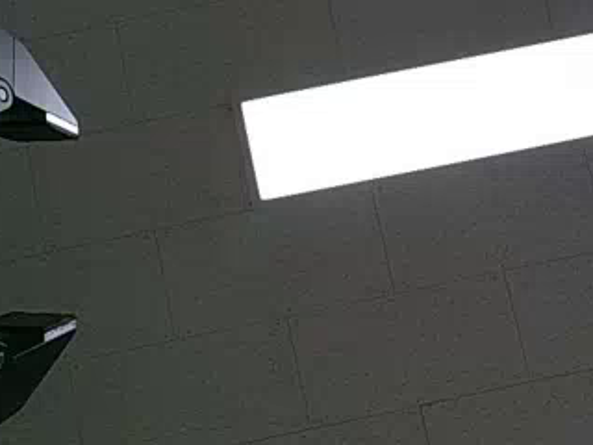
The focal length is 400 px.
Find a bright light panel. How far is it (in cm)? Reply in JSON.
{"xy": [454, 112], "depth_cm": 109.2}
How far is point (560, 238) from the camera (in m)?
1.065
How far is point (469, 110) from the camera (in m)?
1.092
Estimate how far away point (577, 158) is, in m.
1.080
